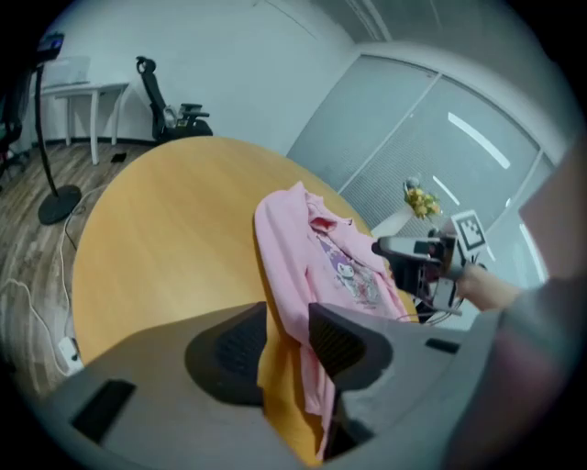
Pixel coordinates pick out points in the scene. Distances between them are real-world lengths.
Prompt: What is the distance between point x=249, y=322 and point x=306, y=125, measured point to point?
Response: Estimated: 223.7 cm.

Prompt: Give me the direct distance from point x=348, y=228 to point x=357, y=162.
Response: My estimate is 114.0 cm.

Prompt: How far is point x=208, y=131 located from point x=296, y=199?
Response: Straight line: 161.3 cm.

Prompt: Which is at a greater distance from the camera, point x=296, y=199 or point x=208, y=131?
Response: That would be point x=208, y=131.

